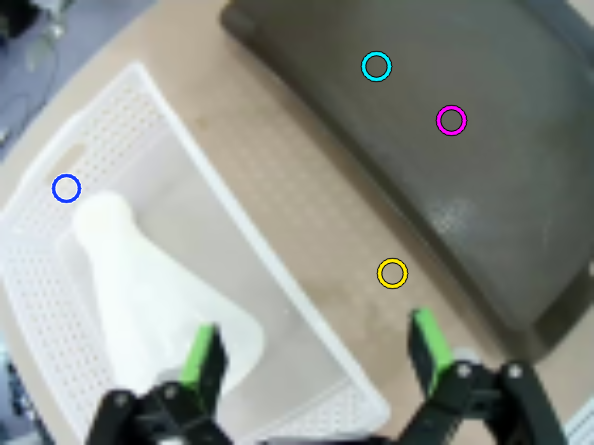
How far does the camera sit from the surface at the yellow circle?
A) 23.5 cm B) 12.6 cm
A
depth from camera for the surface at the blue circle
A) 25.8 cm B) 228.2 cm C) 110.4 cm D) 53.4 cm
A
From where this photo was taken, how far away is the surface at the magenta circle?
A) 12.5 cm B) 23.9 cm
B
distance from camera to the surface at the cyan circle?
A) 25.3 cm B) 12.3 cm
A
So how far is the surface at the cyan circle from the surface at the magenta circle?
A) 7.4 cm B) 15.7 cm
A
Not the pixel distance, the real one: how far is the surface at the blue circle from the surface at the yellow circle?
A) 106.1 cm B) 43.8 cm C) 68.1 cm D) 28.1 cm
D
